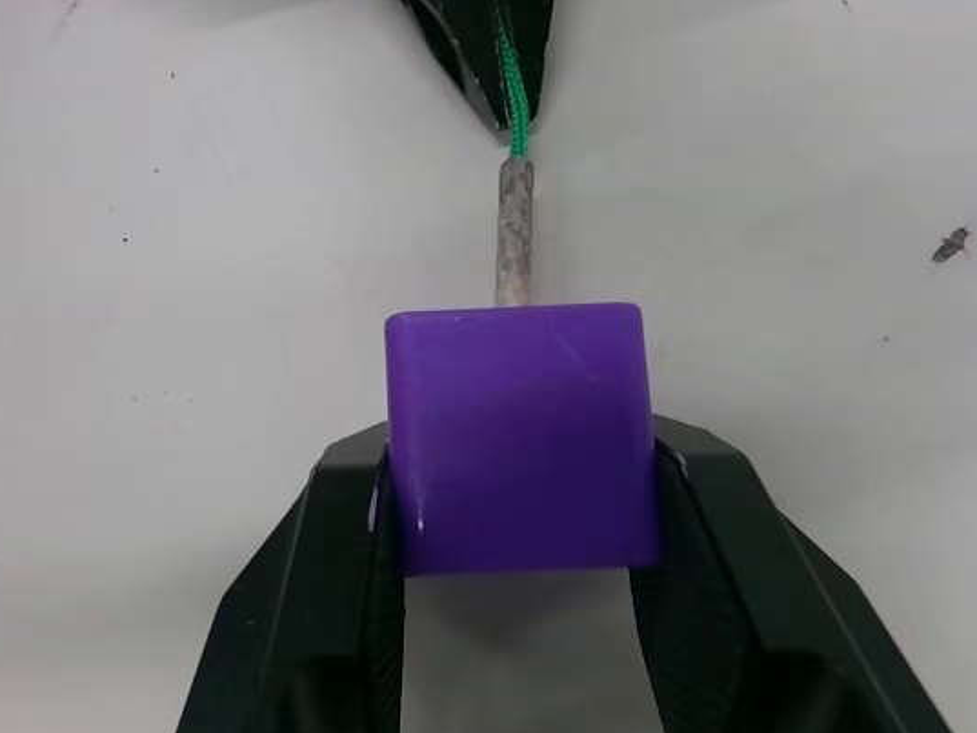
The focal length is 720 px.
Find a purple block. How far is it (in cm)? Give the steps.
Pixel: (526, 435)
Edges: (389, 445), (651, 433)
Size in pixels = sqrt((651 - 389)**2 + (445 - 433)**2) = 262 px
True size ~ 2.9 cm
Depth = focal length * true size / size in pixels = 720 * 2.9 / 262 = 8.0 cm
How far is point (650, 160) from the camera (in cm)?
11.0
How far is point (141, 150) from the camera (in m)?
0.12
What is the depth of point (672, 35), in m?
0.12
